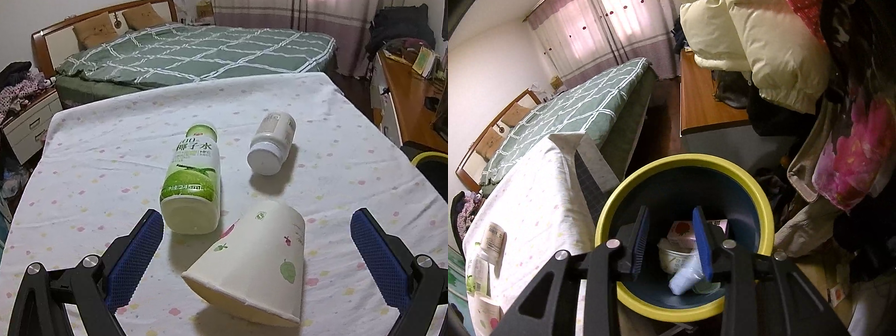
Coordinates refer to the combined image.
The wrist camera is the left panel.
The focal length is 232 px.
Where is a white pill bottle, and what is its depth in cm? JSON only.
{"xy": [272, 145], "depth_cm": 26.3}
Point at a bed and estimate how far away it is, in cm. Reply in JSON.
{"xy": [200, 51], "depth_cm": 149.8}
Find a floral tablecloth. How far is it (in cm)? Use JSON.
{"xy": [106, 164], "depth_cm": 28.5}
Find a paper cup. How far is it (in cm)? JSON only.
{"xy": [256, 261], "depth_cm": 13.6}
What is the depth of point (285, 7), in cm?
264.6
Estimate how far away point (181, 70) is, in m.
1.131
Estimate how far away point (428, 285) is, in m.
0.048
